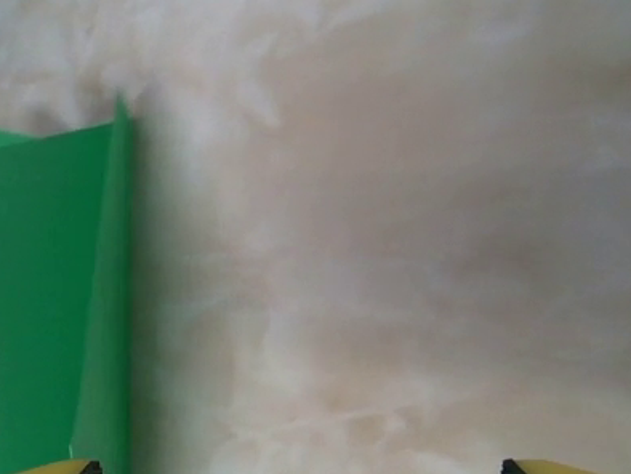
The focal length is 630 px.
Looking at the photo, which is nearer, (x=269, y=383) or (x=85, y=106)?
(x=269, y=383)

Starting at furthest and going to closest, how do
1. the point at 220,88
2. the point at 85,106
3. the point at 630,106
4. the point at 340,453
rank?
the point at 85,106 > the point at 220,88 > the point at 340,453 > the point at 630,106

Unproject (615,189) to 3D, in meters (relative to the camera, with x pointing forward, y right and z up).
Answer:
(0.121, 0.057, 0.009)

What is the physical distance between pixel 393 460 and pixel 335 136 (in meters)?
0.076

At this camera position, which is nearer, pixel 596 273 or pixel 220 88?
pixel 596 273

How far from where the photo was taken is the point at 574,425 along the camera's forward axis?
4.75 inches

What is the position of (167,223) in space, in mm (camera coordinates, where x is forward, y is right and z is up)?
(180, -43, 4)

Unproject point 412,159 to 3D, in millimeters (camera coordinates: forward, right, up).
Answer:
(143, 22, 17)

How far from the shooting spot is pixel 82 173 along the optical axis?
17.4 centimetres

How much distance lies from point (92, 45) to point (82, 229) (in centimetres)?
7.0

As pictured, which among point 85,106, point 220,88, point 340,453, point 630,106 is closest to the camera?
point 630,106

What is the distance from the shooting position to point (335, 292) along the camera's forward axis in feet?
0.492

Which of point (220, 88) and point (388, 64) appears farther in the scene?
point (220, 88)

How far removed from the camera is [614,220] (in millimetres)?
120

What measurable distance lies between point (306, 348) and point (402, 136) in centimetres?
5.5

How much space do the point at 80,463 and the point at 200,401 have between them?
0.083 m

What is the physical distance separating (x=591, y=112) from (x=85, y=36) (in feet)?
0.519

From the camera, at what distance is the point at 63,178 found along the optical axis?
17.3 cm

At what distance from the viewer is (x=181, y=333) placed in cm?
17.4

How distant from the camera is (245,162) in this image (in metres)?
0.167

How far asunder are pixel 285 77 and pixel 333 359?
7.2cm

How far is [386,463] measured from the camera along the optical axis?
0.458 ft

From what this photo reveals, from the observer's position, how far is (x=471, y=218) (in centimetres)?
13.4
